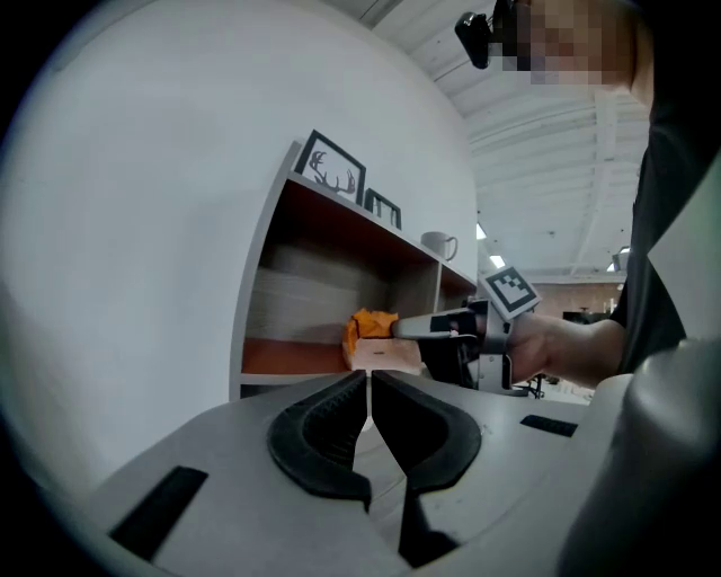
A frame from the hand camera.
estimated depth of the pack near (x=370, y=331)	9.0 inches
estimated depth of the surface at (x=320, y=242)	12.5 inches
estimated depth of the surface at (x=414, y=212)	19.1 inches
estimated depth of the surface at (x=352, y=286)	14.2 inches
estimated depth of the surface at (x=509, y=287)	6.7 inches
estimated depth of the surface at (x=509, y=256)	123.6 inches
